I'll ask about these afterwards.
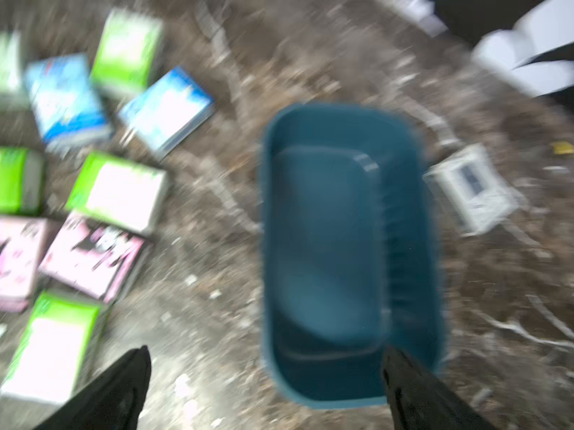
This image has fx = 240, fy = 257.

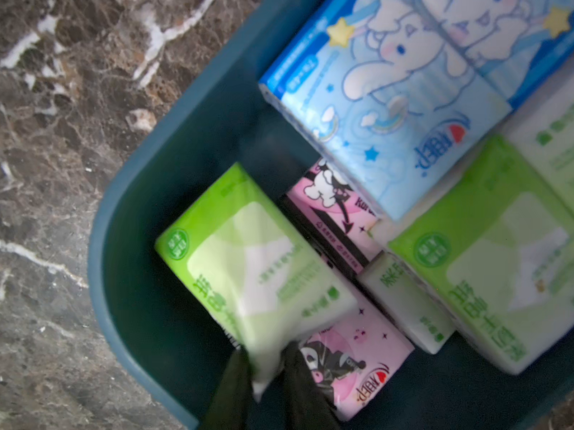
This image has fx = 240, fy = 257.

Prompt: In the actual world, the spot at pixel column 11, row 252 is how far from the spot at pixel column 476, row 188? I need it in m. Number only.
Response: 0.232

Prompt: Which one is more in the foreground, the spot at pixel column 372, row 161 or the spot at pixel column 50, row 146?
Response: spot at pixel column 372, row 161

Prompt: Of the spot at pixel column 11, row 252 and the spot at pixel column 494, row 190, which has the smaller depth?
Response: spot at pixel column 494, row 190

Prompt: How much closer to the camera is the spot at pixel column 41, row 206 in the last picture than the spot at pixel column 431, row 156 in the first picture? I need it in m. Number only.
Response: 0.210

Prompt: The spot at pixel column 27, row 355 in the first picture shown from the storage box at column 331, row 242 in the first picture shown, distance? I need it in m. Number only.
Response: 0.288

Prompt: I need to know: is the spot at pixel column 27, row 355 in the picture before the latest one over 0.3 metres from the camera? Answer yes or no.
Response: no

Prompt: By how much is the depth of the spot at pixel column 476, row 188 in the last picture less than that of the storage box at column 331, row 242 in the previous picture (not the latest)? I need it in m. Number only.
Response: 0.189

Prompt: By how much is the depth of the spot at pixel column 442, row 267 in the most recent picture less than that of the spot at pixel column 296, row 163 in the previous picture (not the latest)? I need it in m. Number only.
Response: 0.194

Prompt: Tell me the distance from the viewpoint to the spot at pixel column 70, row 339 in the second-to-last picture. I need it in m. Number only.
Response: 0.179

